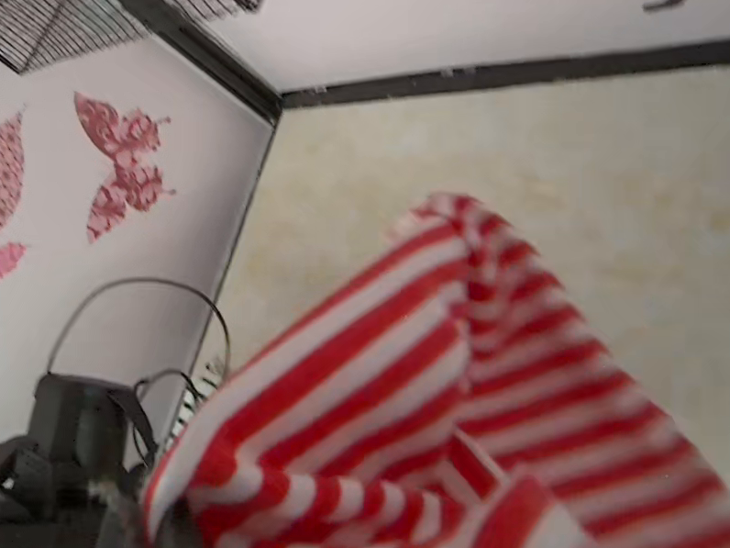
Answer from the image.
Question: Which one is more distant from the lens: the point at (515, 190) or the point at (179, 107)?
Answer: The point at (179, 107)

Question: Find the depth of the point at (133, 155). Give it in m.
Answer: Roughly 0.739 metres

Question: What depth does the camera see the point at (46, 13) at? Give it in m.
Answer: Roughly 0.560 metres

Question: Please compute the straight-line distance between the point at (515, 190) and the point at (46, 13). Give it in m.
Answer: Roughly 0.486 metres

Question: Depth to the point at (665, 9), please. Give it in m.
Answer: Roughly 0.588 metres

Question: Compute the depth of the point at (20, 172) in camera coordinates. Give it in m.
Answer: Roughly 0.621 metres

